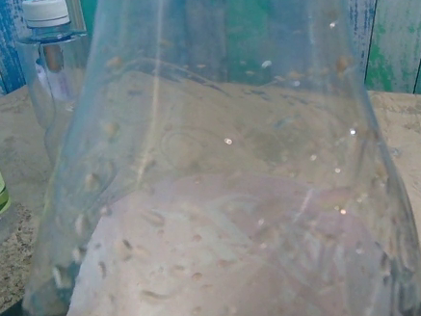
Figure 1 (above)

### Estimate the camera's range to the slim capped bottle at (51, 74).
Approx. 12.1 inches

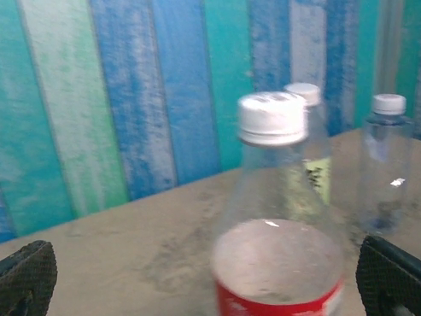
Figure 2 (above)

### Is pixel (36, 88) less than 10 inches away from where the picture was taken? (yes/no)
No

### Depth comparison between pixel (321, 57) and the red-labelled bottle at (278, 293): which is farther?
Pixel (321, 57)

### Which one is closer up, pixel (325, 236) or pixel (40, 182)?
Pixel (325, 236)

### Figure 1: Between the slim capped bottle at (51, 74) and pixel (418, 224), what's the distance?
Approx. 13.2 inches

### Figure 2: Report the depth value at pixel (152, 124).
Approx. 23.2 inches

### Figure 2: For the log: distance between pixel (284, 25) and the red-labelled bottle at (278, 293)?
Approx. 23.9 inches

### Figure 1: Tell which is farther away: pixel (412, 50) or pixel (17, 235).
Pixel (412, 50)

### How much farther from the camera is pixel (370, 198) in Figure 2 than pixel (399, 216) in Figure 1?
4.3 inches

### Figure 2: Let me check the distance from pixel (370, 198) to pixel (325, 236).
Approx. 12.0 inches

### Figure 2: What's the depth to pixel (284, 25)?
Approx. 25.8 inches

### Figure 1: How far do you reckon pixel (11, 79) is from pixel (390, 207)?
Approx. 24.1 inches

